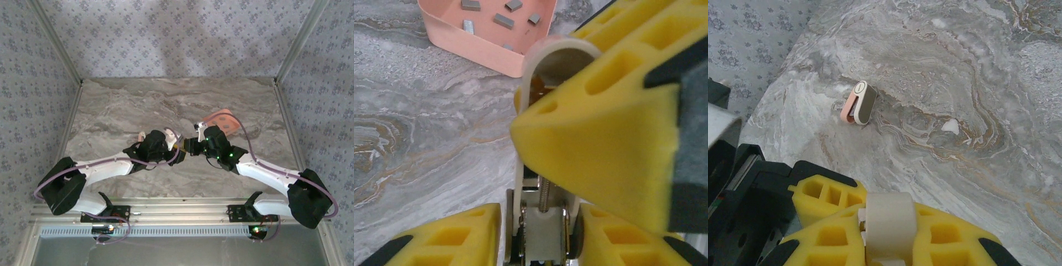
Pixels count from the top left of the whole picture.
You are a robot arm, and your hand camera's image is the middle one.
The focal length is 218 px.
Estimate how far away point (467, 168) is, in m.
0.198
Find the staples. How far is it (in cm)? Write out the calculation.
Location: (503, 21)
Edge pixels: (494, 16), (513, 25)
Size in the image = √((513 - 494)² + (25 - 16)²) = 21 px
Real size ≈ 2.7 cm
Depth = focal length · real size / size in the image = 218 · 2.7 / 21 = 28.0 cm
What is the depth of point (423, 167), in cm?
18.5
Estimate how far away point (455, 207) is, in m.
0.181
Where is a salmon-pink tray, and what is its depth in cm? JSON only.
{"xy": [475, 47], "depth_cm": 22.2}
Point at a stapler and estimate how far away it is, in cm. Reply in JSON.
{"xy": [542, 221], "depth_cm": 7.8}
